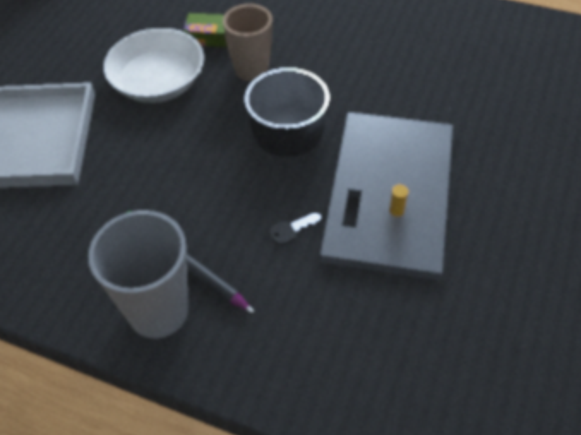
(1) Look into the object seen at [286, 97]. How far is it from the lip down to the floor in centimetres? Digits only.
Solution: 4.1
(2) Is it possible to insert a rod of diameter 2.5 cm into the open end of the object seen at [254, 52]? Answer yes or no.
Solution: yes
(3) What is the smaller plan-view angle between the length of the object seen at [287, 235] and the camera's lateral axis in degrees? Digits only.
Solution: 28
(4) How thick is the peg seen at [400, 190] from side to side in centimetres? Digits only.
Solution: 1.3
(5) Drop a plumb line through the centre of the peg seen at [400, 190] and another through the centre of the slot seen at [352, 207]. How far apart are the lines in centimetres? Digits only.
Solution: 3.8
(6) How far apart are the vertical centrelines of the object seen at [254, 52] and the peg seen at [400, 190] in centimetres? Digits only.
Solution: 23.3
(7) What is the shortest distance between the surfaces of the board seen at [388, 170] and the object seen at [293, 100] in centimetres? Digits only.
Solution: 1.9
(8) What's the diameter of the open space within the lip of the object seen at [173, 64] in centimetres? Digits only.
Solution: 9.8
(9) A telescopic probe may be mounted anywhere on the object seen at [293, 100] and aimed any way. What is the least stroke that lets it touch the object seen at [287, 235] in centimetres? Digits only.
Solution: 7.0
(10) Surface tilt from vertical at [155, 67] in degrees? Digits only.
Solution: 90
